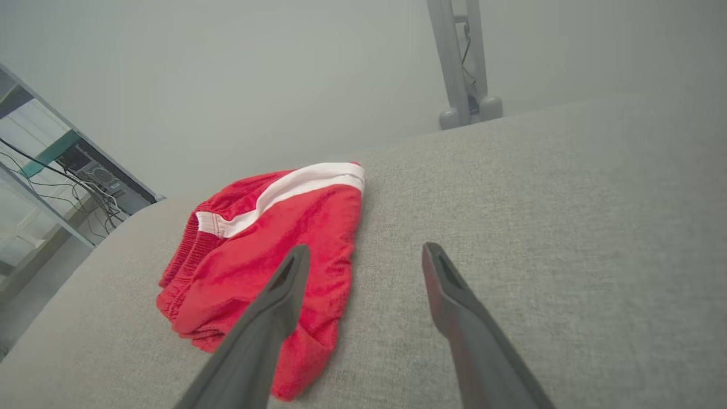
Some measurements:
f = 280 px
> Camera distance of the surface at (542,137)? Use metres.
0.226 metres.
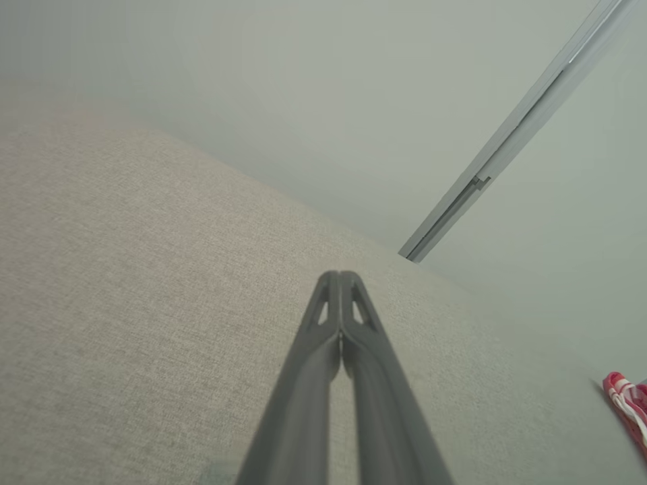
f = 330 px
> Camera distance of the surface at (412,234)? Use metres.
0.761 metres.
